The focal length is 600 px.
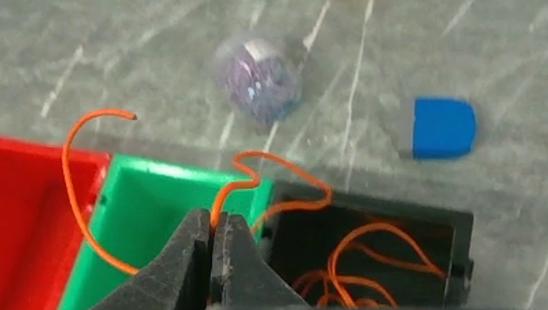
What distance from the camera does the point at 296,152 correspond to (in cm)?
47.3

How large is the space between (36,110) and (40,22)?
0.106 m

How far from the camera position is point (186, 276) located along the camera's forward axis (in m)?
0.097

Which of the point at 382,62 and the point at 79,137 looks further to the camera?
the point at 79,137

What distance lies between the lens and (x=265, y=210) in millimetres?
374

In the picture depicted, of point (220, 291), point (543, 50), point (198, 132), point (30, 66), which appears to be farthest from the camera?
point (30, 66)

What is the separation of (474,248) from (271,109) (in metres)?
0.180

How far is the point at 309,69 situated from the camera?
19.70 inches

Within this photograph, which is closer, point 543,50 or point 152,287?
point 152,287

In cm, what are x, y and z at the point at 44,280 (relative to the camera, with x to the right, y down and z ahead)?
(-19.1, 10.4, 48.5)

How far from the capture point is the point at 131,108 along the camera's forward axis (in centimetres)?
53.1

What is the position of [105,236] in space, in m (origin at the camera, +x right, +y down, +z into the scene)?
(-0.118, 0.056, 0.409)

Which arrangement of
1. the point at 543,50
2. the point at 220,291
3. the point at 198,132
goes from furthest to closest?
1. the point at 198,132
2. the point at 543,50
3. the point at 220,291

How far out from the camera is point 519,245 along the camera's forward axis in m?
0.406

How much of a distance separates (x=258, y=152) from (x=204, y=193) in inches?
3.00

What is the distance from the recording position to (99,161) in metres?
0.423

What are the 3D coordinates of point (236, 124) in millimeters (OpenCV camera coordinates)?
(-33, -25, 497)

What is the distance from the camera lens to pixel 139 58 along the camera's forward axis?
1.808 ft

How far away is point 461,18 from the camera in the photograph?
0.484 meters

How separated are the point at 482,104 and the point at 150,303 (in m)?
0.409

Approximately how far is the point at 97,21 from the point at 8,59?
10.2 centimetres

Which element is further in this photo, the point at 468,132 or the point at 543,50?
the point at 543,50

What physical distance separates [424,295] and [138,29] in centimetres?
35.5
